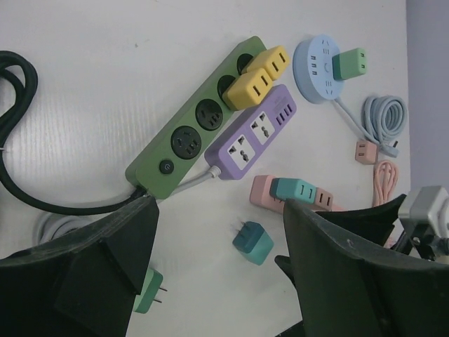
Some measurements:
If the picture were rotated 90 degrees to the left, would the long green power strip at pixel (158,170) sit below or above the round blue socket hub? below
Would nudging the long green power strip at pixel (158,170) leftward in the camera's view give it more room from the round blue socket hub? yes
If the gripper traveled in a straight line from the camera to each object, which trip would be longer, the long green power strip at pixel (158,170) or the round blue socket hub? the round blue socket hub
